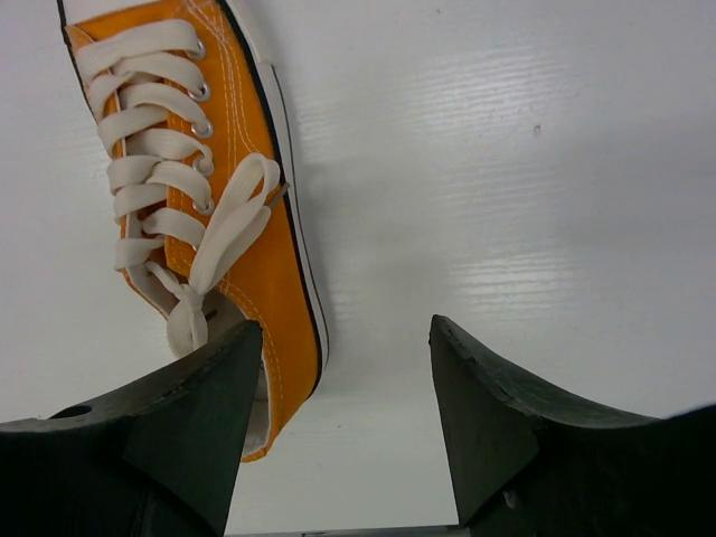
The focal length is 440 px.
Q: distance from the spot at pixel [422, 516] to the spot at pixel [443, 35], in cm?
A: Roughly 28.2 cm.
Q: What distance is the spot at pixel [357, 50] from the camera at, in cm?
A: Roughly 21.8 cm.
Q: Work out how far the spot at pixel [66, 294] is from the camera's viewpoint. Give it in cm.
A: Roughly 26.3 cm.
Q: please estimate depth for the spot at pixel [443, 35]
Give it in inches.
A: Roughly 8.4 in.
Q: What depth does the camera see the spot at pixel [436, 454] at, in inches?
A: Roughly 10.7 in.
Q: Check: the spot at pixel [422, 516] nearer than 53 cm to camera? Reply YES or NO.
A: YES.
